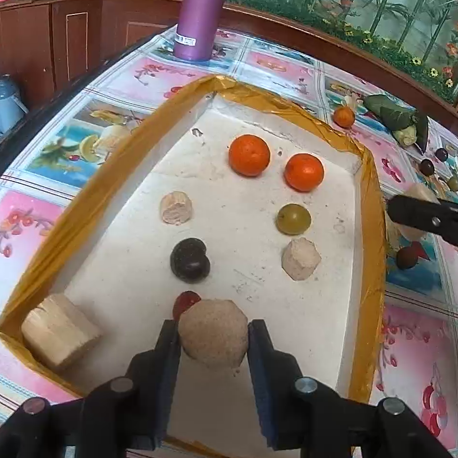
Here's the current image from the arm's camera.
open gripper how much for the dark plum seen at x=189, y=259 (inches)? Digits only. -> 0.9
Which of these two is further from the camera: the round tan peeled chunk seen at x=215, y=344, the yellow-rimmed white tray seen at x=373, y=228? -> yellow-rimmed white tray
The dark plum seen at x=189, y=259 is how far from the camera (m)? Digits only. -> 0.173
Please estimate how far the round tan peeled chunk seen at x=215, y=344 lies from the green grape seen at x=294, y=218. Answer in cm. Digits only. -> 13.2
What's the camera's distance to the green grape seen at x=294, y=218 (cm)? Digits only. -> 21.1
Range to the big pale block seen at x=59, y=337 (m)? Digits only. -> 0.115
